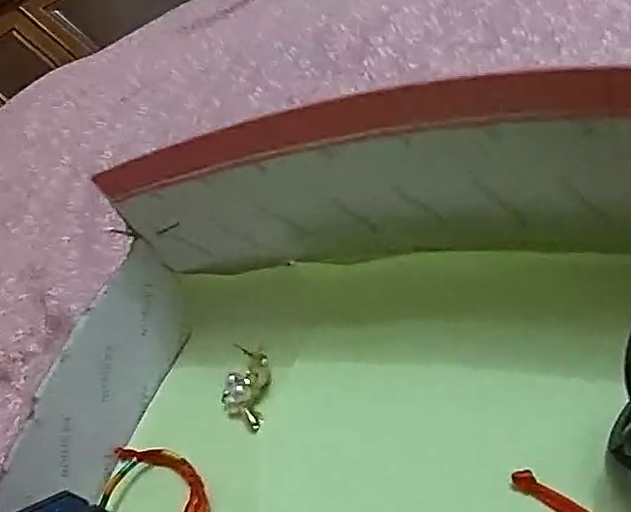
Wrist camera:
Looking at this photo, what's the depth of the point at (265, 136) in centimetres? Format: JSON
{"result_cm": 18.8}

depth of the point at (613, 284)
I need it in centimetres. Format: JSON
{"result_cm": 15.8}

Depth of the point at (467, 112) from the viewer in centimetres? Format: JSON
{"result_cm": 15.3}

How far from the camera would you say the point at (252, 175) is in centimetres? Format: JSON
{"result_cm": 20.2}

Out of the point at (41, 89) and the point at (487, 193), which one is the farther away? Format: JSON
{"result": "point at (41, 89)"}

